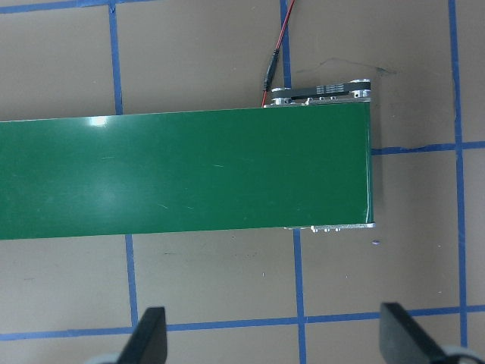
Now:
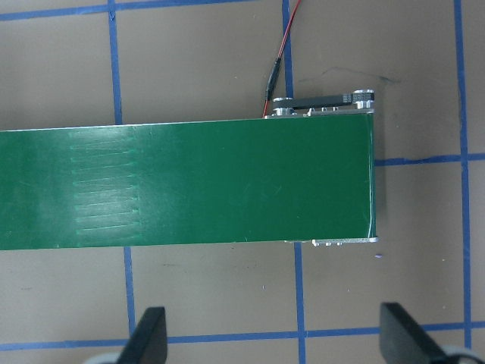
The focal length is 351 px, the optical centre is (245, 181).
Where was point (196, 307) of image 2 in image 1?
[197, 295]
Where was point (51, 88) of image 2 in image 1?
[51, 79]
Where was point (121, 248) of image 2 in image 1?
[122, 236]
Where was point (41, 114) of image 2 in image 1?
[42, 105]
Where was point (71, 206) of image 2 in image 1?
[73, 195]
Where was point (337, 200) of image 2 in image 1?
[335, 187]
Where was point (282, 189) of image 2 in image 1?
[281, 177]
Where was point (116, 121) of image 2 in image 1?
[117, 112]
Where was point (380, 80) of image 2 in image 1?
[377, 71]
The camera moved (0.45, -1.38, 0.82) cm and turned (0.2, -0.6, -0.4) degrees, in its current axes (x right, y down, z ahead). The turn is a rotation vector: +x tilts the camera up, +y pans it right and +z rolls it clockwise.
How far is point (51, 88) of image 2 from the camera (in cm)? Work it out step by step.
In image 1: (51, 79)
Lens distortion: small
Corrected for the turn = (51, 79) rotated by (-0.2, 0.6, 0.4) degrees = (57, 80)
Shift in y = 80 - 88 = -8 px, too small to triangulate
Depth ≈ 49.4 cm
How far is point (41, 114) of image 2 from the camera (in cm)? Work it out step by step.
In image 1: (42, 105)
Lens distortion: small
Corrected for the turn = (42, 105) rotated by (-0.2, 0.6, 0.4) degrees = (48, 105)
Shift in y = 105 - 114 = -9 px, too small to triangulate
Depth ≈ 49.6 cm
